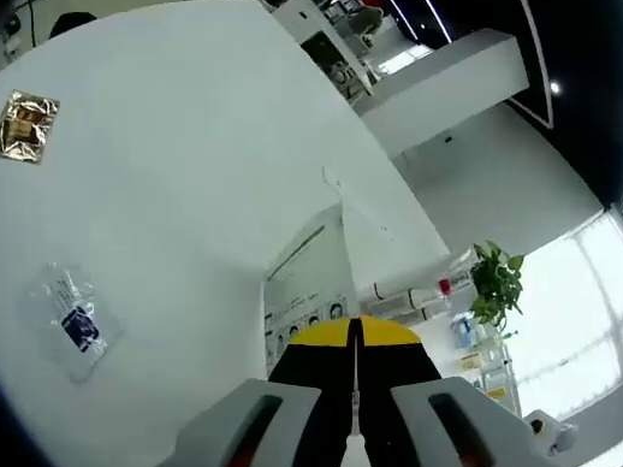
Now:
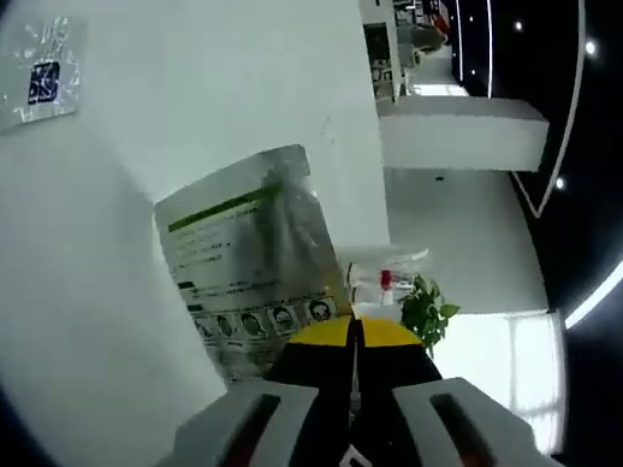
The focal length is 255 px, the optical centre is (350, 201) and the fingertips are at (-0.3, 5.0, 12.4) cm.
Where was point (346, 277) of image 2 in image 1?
[410, 303]
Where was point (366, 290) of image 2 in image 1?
[433, 306]
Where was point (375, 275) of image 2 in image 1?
[435, 290]
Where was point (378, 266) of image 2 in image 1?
[435, 280]
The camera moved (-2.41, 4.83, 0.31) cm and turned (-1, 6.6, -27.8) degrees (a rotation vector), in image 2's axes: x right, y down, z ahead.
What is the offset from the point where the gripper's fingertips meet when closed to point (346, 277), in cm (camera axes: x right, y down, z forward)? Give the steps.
Match in image 1: (410, 303)
Lens distortion: too large to triangulate
Depth by eye ≈ 31.6 cm
Right of the camera ≈ -0.4 cm
Down from the camera ≈ 9.7 cm
Offset = (right, down, depth) - fingertips = (-0.4, 9.7, 31.6) - (-0.3, 5.0, 12.4) = (-0.1, 4.7, 19.2) cm
Between the fingers? no
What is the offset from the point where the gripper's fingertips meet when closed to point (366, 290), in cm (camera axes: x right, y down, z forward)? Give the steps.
Match in image 1: (433, 306)
Lens distortion: too large to triangulate
Depth by eye ≈ 34.4 cm
Right of the camera ≈ 2.3 cm
Down from the camera ≈ 12.6 cm
Offset = (right, down, depth) - fingertips = (2.3, 12.6, 34.4) - (-0.3, 5.0, 12.4) = (2.6, 7.6, 22.0) cm
Between the fingers? no
